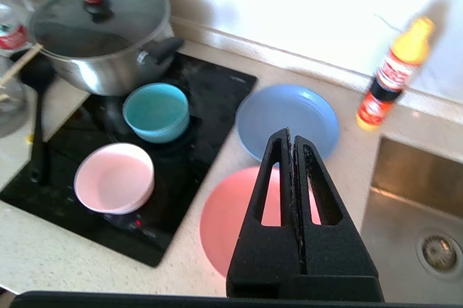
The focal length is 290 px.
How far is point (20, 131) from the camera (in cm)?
55.0
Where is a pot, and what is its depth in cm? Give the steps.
Position in the image: (103, 32)
Edge pixels: (41, 42), (183, 42)
Size in the image = 183 - 41 = 142 px
Physical size ≈ 23.4 cm
Distance from the camera = focal length × physical size / size in the image = 290 × 23.4 / 142 = 47.8 cm
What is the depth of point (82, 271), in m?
0.439
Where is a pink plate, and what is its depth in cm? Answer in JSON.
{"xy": [227, 201], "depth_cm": 49.4}
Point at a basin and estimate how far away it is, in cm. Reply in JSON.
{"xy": [452, 231], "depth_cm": 71.4}
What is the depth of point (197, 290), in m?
0.432
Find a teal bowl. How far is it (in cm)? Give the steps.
Position in the image: (156, 105)
Edge pixels: (138, 88), (179, 136)
Size in the image = √((179 - 138)² + (136 - 88)²) = 63 px
Physical size ≈ 12.0 cm
Distance from the camera = focal length × physical size / size in the image = 290 × 12.0 / 63 = 55.2 cm
